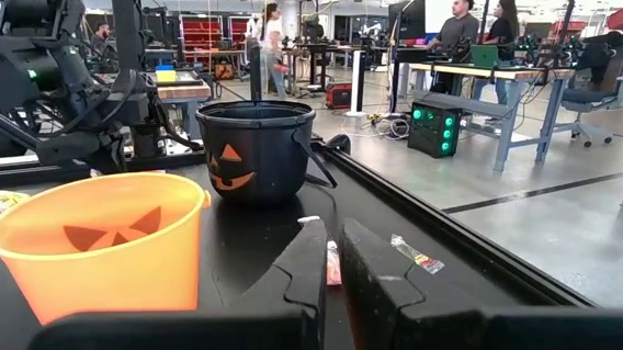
how far away is the point at (x=310, y=53) from the camera in this shot
Give it in metres. Roughly is fine. Tell me briefly.

Around 5.1 metres.

How much distance separates the camera from the point at (x=332, y=105)? Give it in metres. Roughly is fine. Tell me briefly.

About 5.1 metres.

Is the point at (x=417, y=170) farther from the camera than the point at (x=68, y=136)? Yes or no?

yes

Depth-wise, the point at (x=262, y=139) or the point at (x=573, y=67): which comes first? Tell me briefly.

The point at (x=262, y=139), by the look of it.

